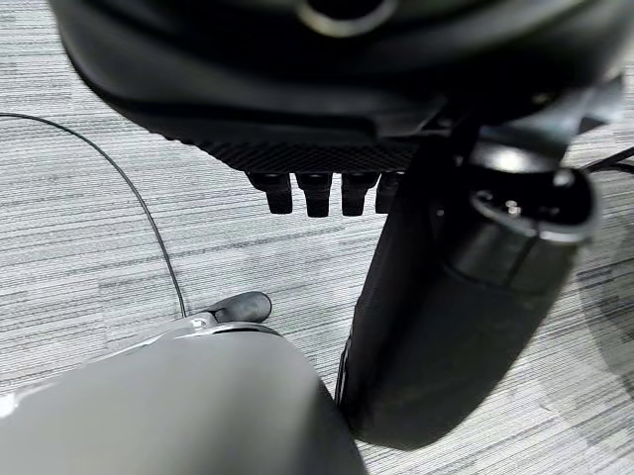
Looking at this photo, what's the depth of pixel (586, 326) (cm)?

Somewhere near 79.3 centimeters.

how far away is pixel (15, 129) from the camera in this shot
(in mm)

It's roughly 545 millimeters from the lens.

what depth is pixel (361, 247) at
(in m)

Approximately 0.671 meters.

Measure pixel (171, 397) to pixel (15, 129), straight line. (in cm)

It's about 72.7 centimeters.

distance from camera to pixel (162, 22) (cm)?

It's roughly 4.2 centimeters from the lens.

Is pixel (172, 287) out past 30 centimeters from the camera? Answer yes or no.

Yes

